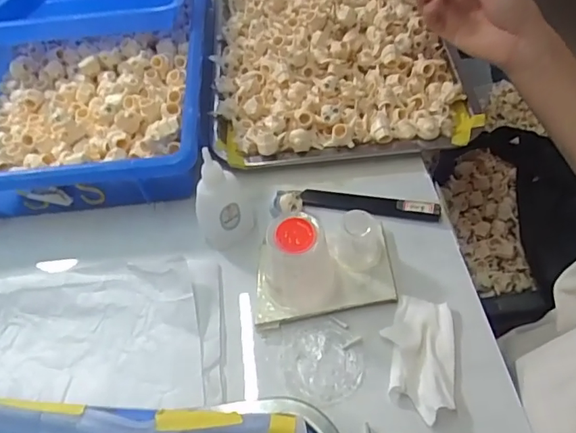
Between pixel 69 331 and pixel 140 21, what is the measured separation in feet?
1.065

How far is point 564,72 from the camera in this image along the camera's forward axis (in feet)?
1.390

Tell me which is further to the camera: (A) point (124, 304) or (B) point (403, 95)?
(B) point (403, 95)

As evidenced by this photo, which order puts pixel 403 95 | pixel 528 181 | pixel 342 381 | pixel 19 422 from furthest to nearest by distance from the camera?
1. pixel 528 181
2. pixel 403 95
3. pixel 342 381
4. pixel 19 422

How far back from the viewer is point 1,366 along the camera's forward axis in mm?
372

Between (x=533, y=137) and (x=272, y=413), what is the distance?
0.533 meters

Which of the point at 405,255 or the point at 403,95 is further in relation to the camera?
the point at 403,95

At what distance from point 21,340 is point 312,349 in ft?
0.712

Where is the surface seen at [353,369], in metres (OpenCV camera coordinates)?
(0.046, 0.106, 0.351)

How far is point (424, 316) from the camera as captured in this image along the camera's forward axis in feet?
1.198

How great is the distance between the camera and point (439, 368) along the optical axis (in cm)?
33.9

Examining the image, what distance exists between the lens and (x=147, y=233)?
43.7 centimetres

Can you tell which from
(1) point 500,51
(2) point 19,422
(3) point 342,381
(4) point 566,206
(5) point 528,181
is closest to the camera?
(2) point 19,422

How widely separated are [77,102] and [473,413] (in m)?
0.442

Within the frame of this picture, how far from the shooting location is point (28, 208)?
1.494 feet

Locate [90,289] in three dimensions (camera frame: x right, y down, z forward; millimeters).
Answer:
(-153, 56, 395)

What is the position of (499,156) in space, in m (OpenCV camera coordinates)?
(0.281, -0.080, 0.658)

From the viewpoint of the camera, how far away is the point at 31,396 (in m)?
0.356

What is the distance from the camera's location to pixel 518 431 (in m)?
0.318

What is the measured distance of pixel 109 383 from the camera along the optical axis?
0.356m

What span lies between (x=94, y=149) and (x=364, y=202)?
240mm

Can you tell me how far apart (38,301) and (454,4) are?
0.436m

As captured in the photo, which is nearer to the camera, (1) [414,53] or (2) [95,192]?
(2) [95,192]
